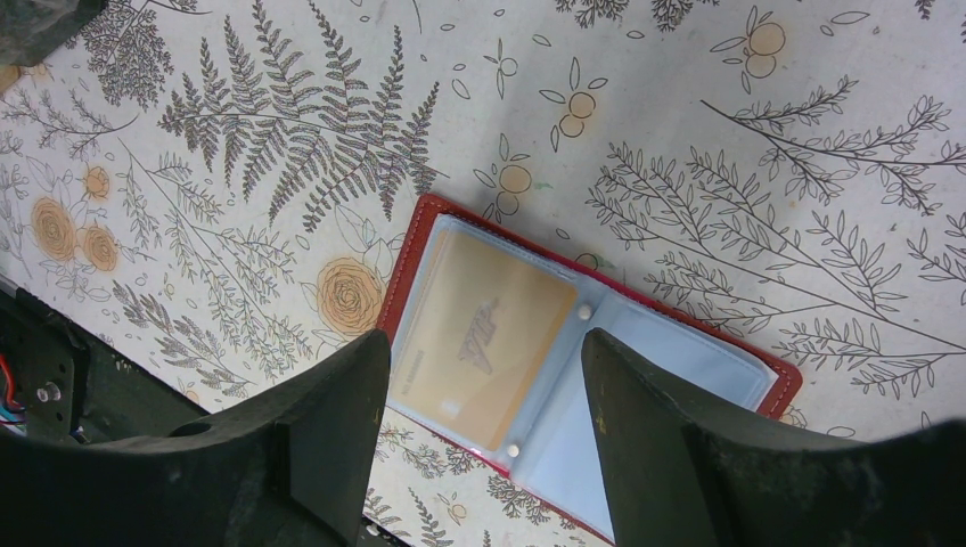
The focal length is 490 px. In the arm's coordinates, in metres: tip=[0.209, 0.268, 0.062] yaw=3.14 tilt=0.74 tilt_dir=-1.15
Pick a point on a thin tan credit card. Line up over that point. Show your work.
Thin tan credit card: at (494, 304)
Where the gripper would land: (529, 301)
Gap right in the image ≈ -0.014 m
Gap up in the image ≈ -0.002 m
Image right, in the arm's axes = (cos(yaw), sin(yaw)) = (cos(3.14), sin(3.14)) = (-1.000, 0.002)
Image up, in the arm's axes = (-sin(yaw), cos(yaw)) = (-0.002, -1.000)
Move = gap right × image right + gap up × image up = -0.014 × (-1.000, 0.002) + (-0.002) × (-0.002, -1.000) = (0.014, 0.002) m
Goal = tip + move = (0.209, 0.268) + (0.014, 0.002) = (0.223, 0.270) m
Distance to move = √(0.014² + 0.002²) = 0.014 m
Lined up already (within 0.02 m)? 0.014 < 0.02, so yes
